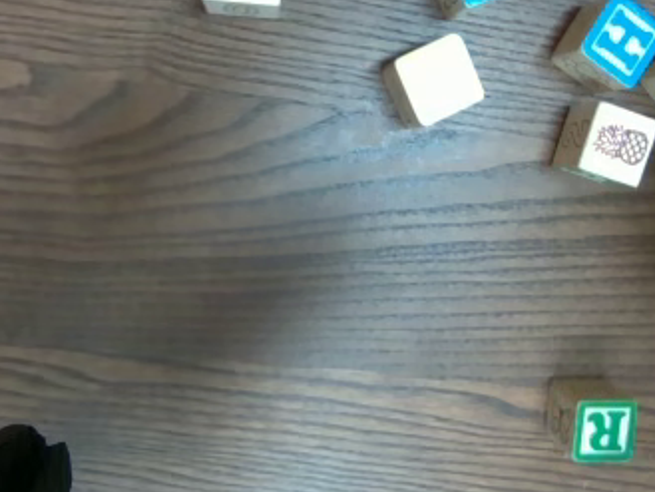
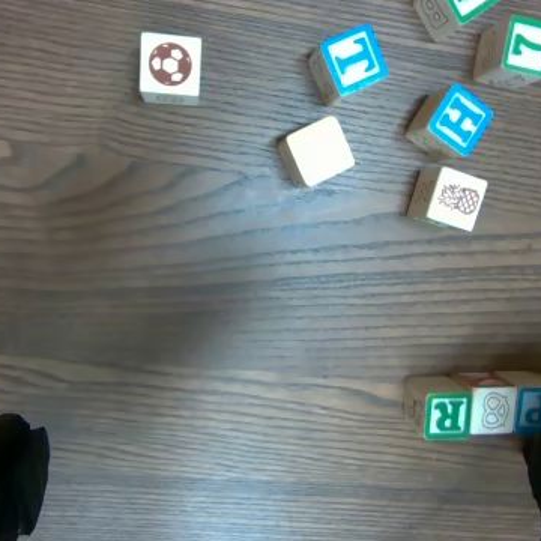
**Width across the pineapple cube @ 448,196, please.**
Around 4.0 cm.

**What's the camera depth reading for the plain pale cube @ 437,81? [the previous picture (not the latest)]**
Around 26.4 cm.

